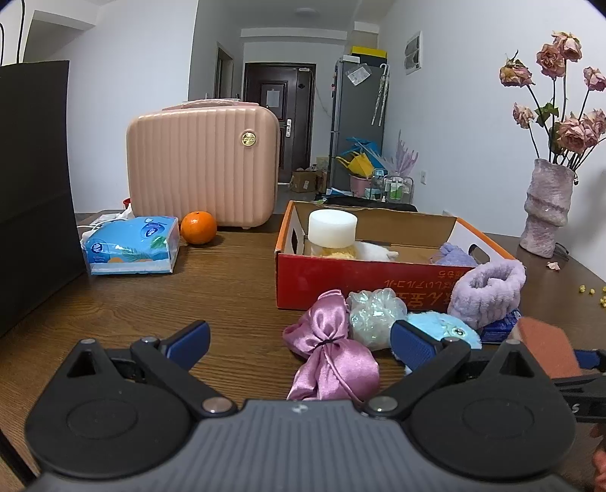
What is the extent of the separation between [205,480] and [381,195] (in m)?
2.15

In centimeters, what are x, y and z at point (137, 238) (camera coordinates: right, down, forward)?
(-22.8, -2.0, 34.7)

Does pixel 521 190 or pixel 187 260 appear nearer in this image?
pixel 187 260

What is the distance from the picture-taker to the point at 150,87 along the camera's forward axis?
6.976 ft

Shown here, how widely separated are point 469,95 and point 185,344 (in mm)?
1614

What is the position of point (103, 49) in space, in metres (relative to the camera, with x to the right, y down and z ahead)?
(-2.138, -2.205, 1.857)

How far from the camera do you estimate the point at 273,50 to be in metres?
3.68

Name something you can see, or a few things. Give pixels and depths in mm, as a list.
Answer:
- tabletop [235, 280]: 369 mm

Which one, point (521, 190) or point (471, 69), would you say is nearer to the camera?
point (521, 190)

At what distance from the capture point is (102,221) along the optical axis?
21.60 inches

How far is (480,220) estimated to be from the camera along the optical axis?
3.678 feet

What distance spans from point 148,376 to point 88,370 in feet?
0.09

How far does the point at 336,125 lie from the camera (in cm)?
276.3

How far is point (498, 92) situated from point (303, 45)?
3900 millimetres

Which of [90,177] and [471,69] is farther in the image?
[90,177]

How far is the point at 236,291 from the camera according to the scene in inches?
13.51

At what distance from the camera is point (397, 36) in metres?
2.05

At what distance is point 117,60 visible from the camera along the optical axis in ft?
6.39
